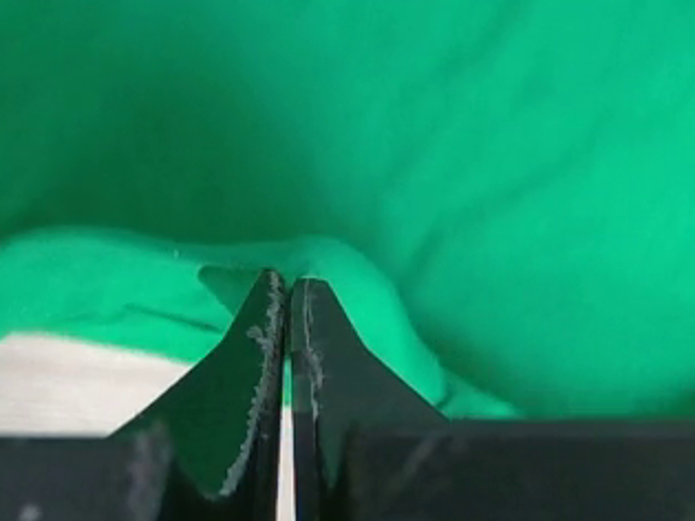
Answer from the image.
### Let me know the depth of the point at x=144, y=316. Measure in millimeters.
298 millimeters

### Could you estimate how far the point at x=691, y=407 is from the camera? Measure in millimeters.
394 millimeters

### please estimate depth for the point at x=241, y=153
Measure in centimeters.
29.5 centimeters

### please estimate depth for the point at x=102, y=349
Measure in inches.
12.4 inches

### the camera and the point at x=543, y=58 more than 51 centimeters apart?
no

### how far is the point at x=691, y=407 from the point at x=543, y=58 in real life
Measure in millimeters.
180 millimeters

